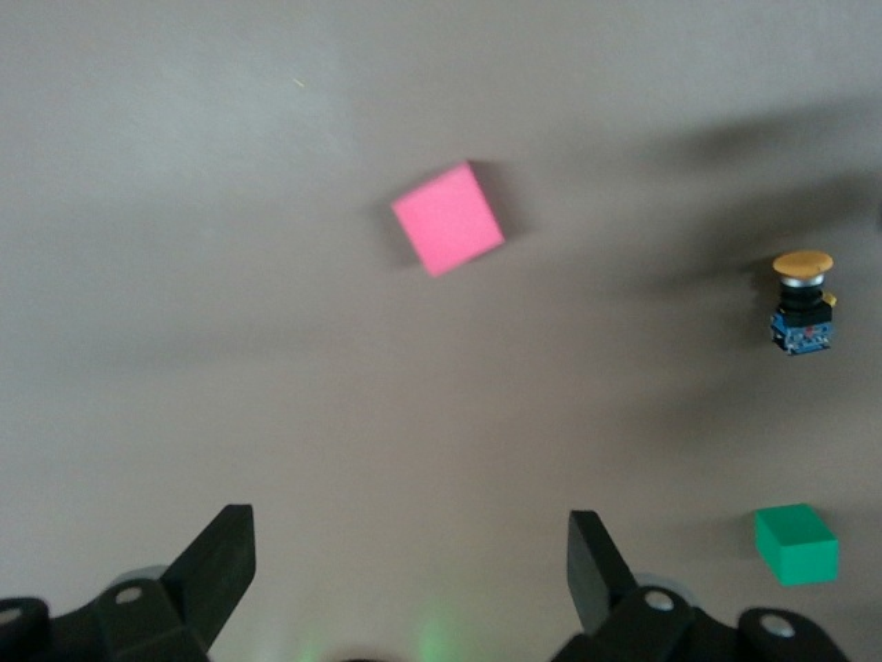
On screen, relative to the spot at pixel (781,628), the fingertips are higher.
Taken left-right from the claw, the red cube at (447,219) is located 1.1 cm to the right.
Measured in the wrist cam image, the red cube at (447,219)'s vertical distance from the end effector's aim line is 12.6 cm up.
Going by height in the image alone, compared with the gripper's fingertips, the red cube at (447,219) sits higher.
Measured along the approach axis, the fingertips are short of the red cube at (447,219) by 22.6 cm.
